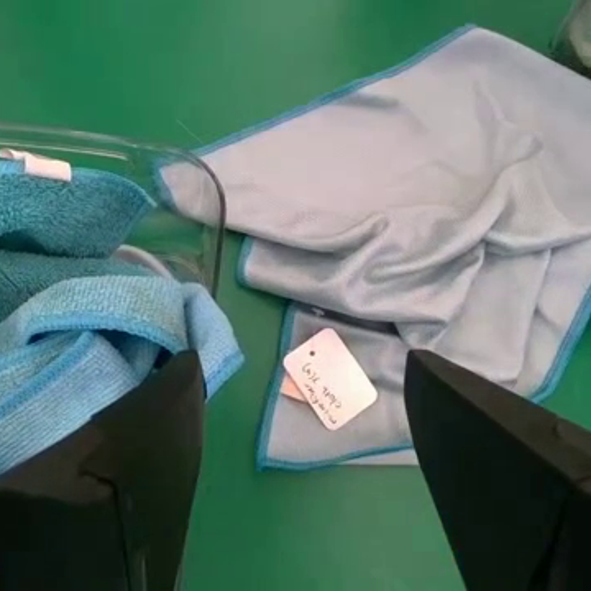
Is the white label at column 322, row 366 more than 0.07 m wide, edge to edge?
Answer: no
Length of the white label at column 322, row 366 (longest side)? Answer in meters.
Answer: 0.049 m
